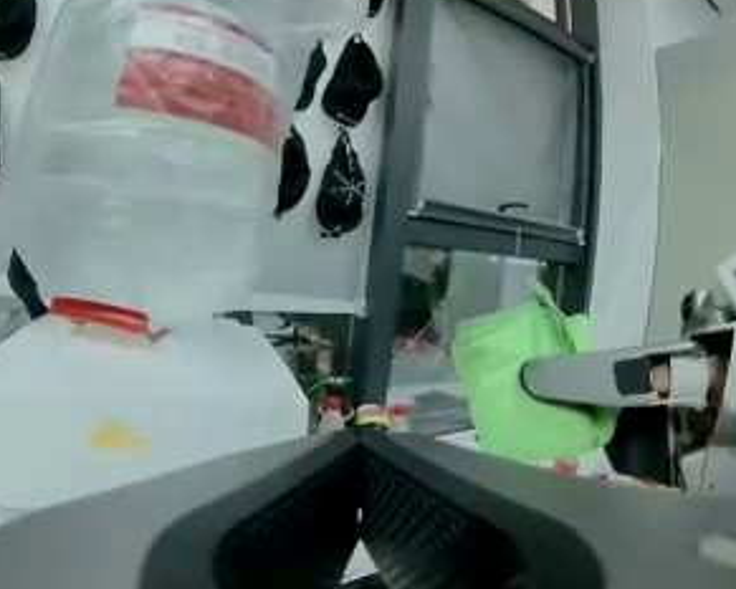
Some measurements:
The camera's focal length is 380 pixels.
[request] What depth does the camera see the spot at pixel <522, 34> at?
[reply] 115.6 centimetres
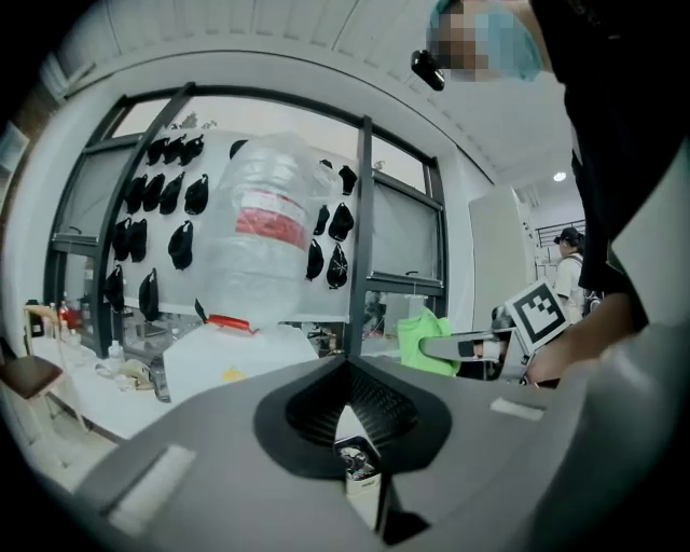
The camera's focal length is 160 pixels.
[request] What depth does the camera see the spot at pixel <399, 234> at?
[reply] 120.1 centimetres
